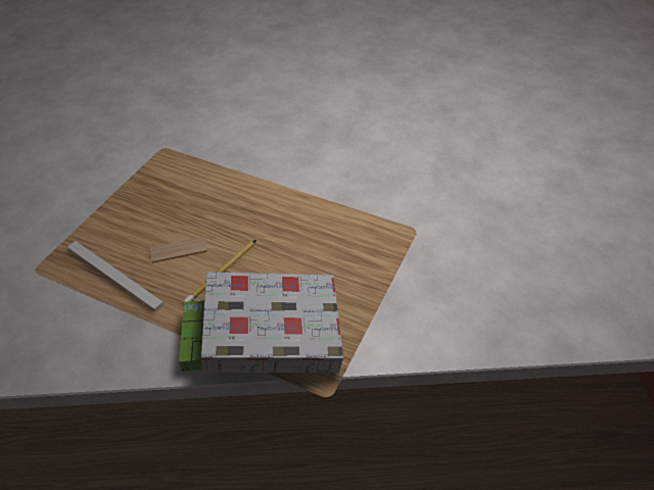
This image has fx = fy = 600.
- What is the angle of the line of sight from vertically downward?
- 43°
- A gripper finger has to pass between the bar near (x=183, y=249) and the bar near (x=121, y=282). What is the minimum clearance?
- 4.2 cm
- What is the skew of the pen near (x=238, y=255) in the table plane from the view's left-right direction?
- 53°
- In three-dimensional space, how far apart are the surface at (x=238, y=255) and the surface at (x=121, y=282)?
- 16.4 cm
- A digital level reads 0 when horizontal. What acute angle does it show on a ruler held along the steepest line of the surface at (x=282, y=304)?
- 8°
